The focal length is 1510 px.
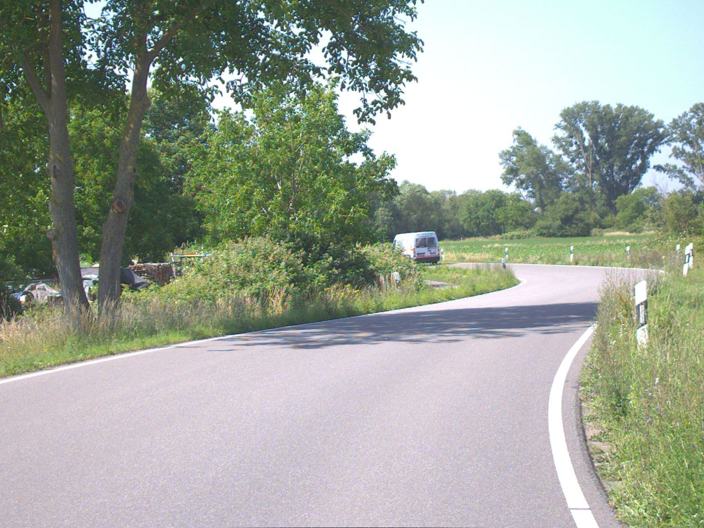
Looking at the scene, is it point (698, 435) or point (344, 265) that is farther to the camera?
point (344, 265)

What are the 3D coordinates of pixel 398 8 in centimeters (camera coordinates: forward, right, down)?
(2807, 88, -473)

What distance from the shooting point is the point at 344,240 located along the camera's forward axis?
5364 cm

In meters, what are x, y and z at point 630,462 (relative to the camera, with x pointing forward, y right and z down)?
(10.39, 1.92, 1.36)

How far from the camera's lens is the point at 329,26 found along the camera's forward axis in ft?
102

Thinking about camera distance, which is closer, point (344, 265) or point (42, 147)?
point (42, 147)

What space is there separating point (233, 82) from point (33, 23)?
4.43 m

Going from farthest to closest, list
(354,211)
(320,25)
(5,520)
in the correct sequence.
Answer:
(354,211)
(320,25)
(5,520)

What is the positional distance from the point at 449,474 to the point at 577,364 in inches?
321

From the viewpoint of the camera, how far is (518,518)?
332 inches

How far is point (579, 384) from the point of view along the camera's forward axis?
15.5 m

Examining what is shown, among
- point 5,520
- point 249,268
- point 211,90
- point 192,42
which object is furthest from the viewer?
point 249,268

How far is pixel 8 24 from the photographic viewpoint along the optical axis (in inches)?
1044

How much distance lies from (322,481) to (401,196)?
48.2m

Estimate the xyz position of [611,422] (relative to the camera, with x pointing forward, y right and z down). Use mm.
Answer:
(12720, 2191, 1327)

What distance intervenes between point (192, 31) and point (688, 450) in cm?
2172

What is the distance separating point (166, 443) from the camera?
10980 mm

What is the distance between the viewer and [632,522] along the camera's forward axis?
8.30 m

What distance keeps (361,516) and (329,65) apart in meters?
23.0

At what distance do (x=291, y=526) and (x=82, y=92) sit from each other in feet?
68.1

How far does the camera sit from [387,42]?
27659 mm

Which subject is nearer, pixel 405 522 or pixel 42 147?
pixel 405 522

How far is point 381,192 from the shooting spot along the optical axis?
57415 millimetres
